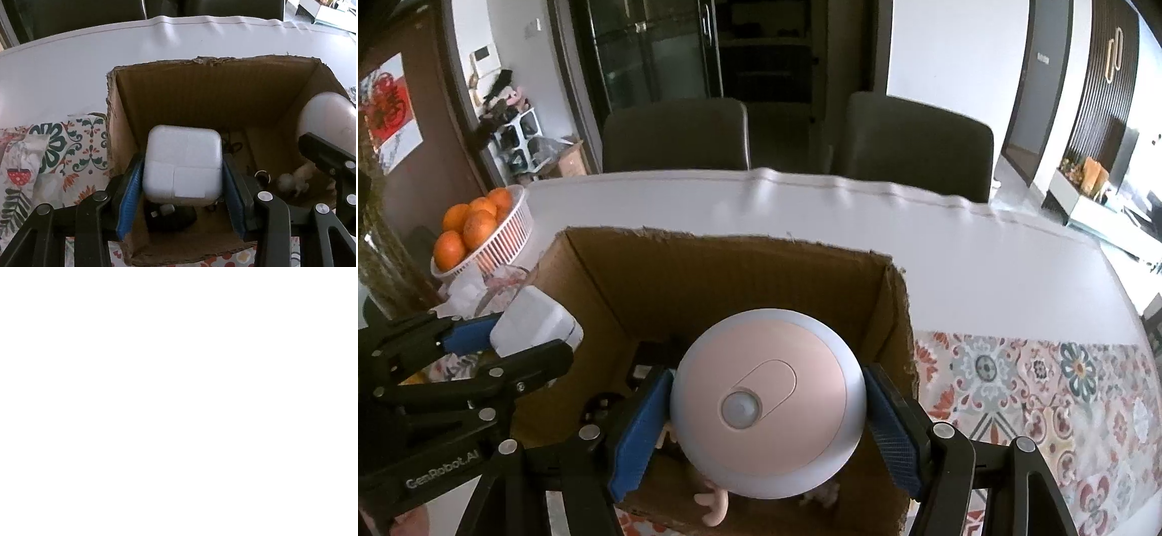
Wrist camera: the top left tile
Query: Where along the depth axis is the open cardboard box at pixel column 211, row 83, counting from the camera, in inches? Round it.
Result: 7
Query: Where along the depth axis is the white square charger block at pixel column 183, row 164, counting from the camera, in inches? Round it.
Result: 4
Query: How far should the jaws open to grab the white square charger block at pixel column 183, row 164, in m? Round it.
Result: 0.04
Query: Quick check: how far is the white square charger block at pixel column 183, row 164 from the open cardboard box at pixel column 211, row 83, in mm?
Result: 108
